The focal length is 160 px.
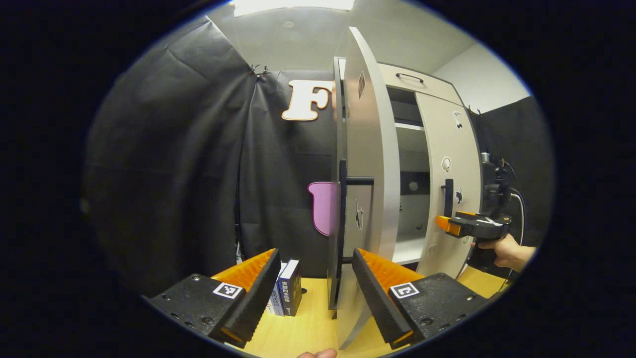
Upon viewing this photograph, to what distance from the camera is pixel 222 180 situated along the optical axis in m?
0.53

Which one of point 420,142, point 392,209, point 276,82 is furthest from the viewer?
point 276,82

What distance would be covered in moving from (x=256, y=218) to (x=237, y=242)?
0.17 metres

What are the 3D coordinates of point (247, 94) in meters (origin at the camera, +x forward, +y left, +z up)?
(0.622, 0.343, 0.485)

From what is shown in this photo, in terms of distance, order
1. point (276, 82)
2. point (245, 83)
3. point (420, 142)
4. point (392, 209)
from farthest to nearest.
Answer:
point (276, 82)
point (245, 83)
point (420, 142)
point (392, 209)

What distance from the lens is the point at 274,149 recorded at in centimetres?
68.3

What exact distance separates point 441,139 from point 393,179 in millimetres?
389

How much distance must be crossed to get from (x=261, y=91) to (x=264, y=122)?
236 millimetres

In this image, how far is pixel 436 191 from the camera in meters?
0.34

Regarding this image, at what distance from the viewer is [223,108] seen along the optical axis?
0.47 meters

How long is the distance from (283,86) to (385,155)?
0.83 metres

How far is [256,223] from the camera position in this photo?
63.1 centimetres

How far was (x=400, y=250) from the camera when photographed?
17.57 inches

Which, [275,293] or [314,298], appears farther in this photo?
[314,298]

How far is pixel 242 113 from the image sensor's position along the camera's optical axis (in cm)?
59.7

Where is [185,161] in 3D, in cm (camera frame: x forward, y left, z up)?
(35.2, 39.4, 6.8)

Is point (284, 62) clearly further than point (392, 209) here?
Yes

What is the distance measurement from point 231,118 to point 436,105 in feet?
2.51

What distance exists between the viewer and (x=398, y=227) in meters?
0.62

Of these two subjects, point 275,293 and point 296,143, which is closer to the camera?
point 275,293

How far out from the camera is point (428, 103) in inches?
13.78

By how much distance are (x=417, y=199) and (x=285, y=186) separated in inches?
23.68

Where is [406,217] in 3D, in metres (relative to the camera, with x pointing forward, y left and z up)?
(0.619, -0.405, -0.186)
